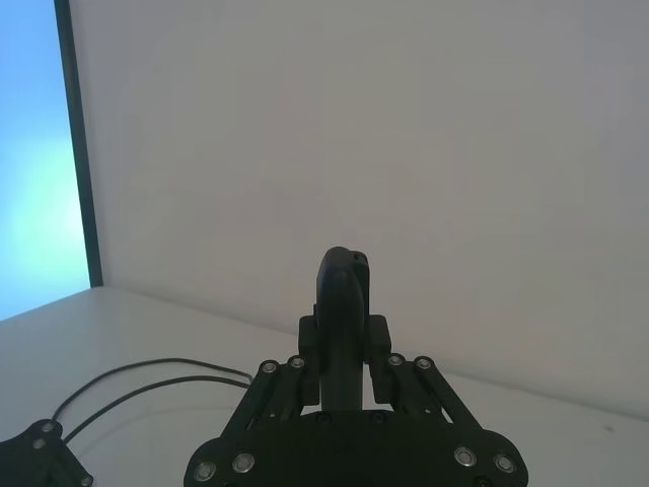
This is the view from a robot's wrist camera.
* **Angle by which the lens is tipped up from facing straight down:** 73°
